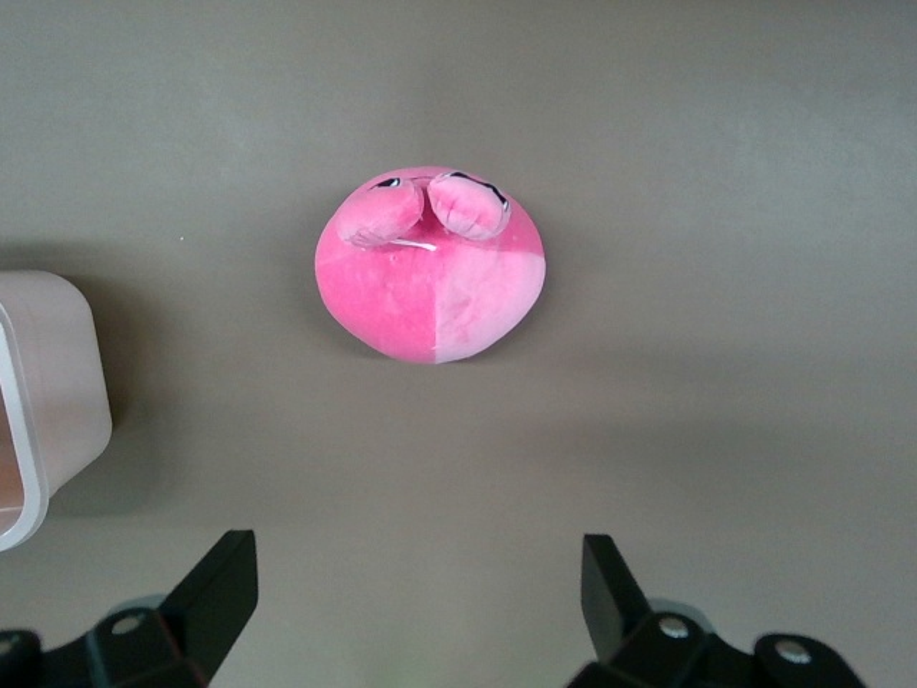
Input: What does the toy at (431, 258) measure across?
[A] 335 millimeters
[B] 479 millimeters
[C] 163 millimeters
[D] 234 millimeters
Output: [C]
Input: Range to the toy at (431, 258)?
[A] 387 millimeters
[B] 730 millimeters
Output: [A]
